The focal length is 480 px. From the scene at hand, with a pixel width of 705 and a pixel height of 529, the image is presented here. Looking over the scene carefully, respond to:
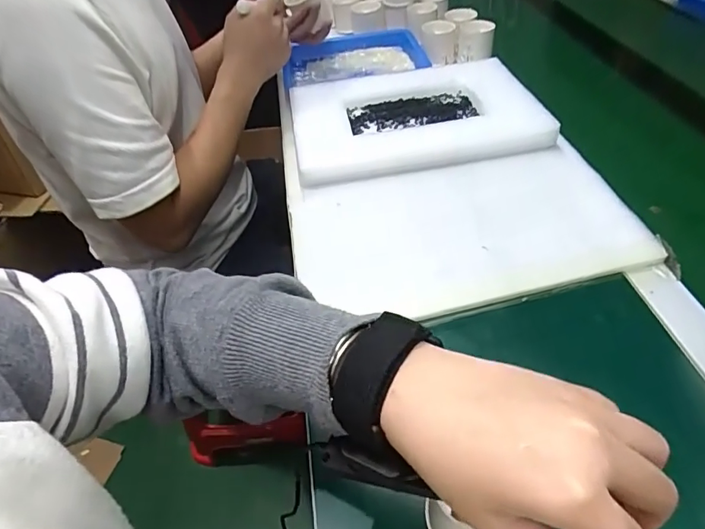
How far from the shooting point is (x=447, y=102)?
644mm

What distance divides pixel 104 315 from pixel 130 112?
0.311m

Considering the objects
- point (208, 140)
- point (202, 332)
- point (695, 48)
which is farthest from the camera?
point (695, 48)

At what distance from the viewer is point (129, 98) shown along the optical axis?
49.4cm

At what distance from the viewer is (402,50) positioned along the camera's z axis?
2.544 feet

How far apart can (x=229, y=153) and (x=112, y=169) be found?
133 millimetres

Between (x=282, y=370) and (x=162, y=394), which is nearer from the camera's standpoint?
(x=282, y=370)

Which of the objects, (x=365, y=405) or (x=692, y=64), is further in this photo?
(x=692, y=64)

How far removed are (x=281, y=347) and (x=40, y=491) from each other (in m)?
0.120

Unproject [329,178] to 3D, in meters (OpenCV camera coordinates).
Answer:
(-0.027, -0.100, 0.557)

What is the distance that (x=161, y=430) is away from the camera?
1.085 metres

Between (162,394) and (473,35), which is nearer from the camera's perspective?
(162,394)

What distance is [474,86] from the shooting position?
2.078ft

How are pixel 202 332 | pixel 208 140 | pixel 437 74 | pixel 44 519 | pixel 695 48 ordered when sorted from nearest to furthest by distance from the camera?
pixel 44 519 < pixel 202 332 < pixel 208 140 < pixel 437 74 < pixel 695 48

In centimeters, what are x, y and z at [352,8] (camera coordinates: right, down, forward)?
(0.1, -45.1, 84.2)

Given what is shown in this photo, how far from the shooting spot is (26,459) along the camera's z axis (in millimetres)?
201

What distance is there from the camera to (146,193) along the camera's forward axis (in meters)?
0.527

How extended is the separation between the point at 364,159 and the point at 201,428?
76.1cm

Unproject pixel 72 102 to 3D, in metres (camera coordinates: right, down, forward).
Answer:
(-0.272, -0.157, 0.464)

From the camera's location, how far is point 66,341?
24.6cm

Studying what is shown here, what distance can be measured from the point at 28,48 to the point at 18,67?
0.076 ft

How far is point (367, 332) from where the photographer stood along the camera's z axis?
8.92 inches

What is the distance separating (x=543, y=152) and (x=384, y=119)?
0.650 ft
